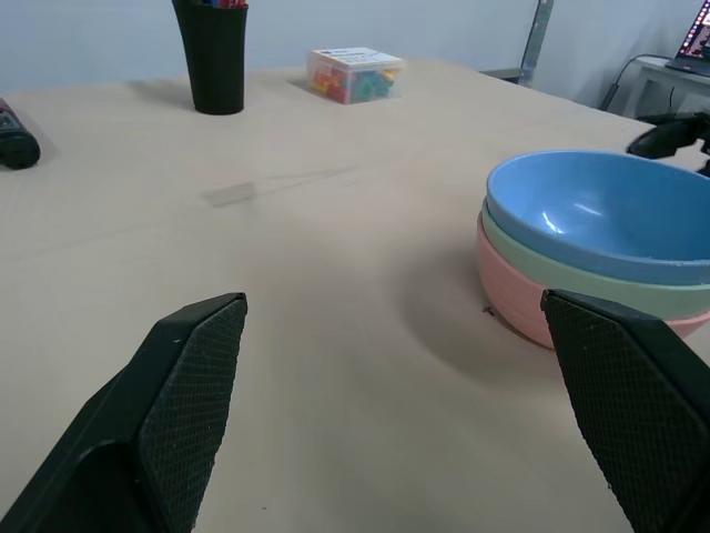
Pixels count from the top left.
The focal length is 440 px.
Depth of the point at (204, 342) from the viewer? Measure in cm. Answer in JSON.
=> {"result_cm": 7.7}
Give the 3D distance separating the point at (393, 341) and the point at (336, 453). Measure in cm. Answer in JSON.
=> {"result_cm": 8.0}
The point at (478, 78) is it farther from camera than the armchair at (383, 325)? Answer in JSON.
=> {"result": null}
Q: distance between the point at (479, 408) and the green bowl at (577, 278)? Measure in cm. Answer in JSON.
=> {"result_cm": 8.1}
